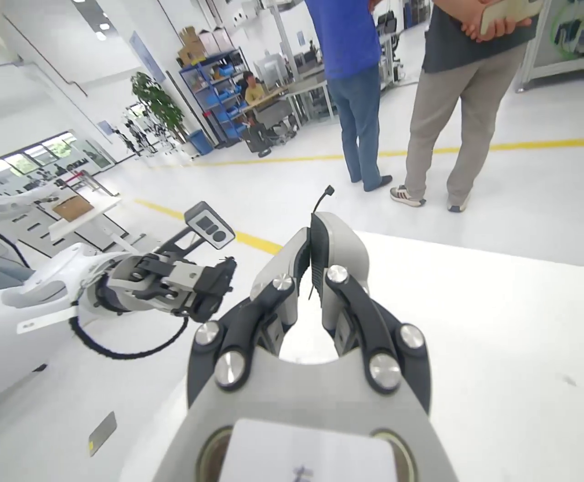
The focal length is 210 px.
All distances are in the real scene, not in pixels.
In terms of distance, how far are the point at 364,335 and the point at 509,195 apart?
69.21 inches

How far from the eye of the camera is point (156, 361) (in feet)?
4.293

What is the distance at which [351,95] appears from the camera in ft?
4.207

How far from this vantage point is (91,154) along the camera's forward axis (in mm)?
5305

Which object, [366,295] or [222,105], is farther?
[222,105]

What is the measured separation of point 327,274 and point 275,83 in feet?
14.925

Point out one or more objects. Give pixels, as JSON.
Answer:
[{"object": "zip tie", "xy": [329, 189]}]

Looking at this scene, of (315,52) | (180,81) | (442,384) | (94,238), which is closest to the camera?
(442,384)

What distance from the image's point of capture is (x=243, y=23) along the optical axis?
14.491ft

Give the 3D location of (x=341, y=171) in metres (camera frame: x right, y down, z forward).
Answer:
(0.350, -0.595, 2.261)

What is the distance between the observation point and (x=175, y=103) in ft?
14.919

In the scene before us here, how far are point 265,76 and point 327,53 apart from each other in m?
3.108

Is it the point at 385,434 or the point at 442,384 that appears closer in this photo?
the point at 385,434

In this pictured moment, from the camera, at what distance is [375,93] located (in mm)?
1279

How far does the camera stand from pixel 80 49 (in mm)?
4594

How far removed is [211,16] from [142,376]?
22.456ft

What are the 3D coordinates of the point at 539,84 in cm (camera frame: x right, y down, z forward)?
(244.9, -149.9, 214.7)

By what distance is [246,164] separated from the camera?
3.579 metres
